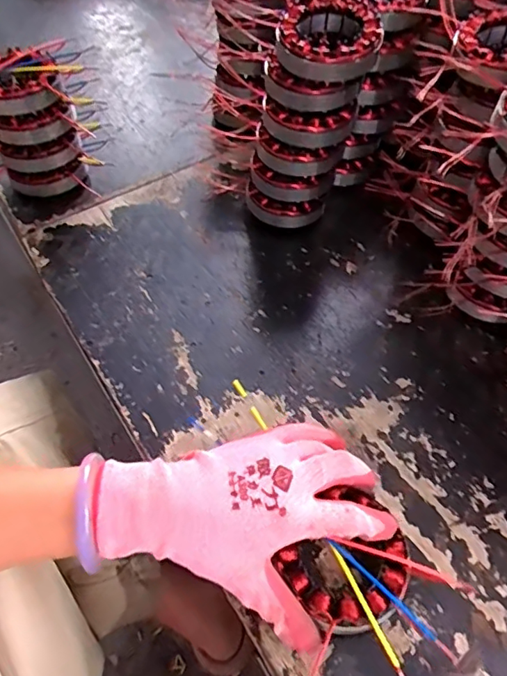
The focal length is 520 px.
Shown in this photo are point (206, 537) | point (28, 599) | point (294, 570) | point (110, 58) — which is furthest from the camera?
point (110, 58)

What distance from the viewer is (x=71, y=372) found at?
1180 mm

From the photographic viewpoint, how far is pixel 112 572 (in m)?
0.494

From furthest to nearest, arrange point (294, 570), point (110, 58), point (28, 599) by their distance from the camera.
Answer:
point (110, 58)
point (28, 599)
point (294, 570)

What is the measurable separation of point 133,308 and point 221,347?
0.313ft

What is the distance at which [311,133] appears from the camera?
47.3cm

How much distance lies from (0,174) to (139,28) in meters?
0.413

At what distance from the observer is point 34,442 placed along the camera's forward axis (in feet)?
1.580

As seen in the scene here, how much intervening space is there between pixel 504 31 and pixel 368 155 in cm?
17.6

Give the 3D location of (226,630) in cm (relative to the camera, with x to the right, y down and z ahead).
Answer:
(-3.4, 35.9, 65.0)

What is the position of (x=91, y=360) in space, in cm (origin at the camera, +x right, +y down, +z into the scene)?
(-14.5, 2.0, 46.4)

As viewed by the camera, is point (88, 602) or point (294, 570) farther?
point (88, 602)

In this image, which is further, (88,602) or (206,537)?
(88,602)

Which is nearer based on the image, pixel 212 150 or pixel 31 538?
pixel 31 538

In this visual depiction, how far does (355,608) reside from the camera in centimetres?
32.5

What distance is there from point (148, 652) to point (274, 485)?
671mm

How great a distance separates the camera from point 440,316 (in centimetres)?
49.5

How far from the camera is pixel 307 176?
1.671ft

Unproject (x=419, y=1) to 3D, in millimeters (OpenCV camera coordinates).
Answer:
(149, -302, 465)

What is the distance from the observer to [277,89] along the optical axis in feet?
1.518

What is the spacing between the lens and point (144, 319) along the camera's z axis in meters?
0.491

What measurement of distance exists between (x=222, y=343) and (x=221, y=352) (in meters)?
0.010

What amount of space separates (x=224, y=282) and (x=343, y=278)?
0.393 feet
